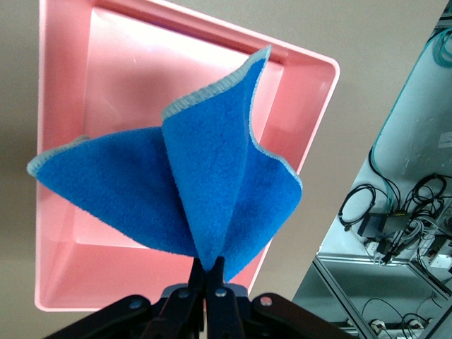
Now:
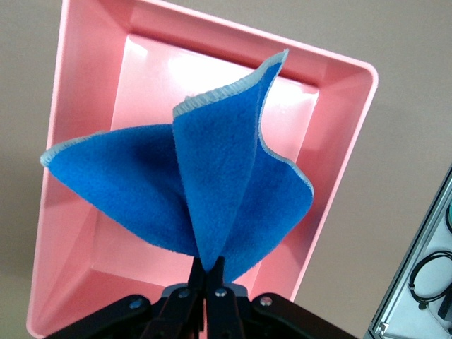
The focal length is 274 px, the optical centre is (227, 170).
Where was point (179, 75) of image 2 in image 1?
[151, 52]
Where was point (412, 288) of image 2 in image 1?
[340, 216]
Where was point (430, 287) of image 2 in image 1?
[353, 213]
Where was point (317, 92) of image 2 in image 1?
[281, 69]
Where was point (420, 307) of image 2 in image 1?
[345, 229]
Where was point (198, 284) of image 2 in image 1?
on the gripper
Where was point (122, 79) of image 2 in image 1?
[90, 57]
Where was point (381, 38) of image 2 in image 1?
[336, 19]
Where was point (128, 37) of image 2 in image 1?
[93, 10]
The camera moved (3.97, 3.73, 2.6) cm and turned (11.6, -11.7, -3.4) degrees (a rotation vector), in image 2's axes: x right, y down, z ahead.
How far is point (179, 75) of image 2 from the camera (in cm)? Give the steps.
Same point in image 1: (151, 52)
Lens distortion: small
With the camera's turn undone = (151, 52) rotated by (-11.6, 11.7, 3.4) degrees = (217, 114)
Shift in y = 114 - 75 = 39 px
Pixels from centre = 114 - 170 = -56 px
Depth = (focal length * move down - pixels from centre * move ahead) / shift = (274 * 3.73 - (-56) * 2.6) / 39 = (1022.02 - (-145.6)) / 39 = 1167.62 / 39 = 29.9 cm
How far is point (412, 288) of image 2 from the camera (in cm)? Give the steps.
Same point in image 1: (340, 216)
Lens distortion: small
With the camera's turn undone = (340, 216) rotated by (-11.6, 11.7, 3.4) degrees = (418, 296)
Shift in y = 296 - 288 = 8 px, too small to triangulate
Depth ~ 112.8 cm
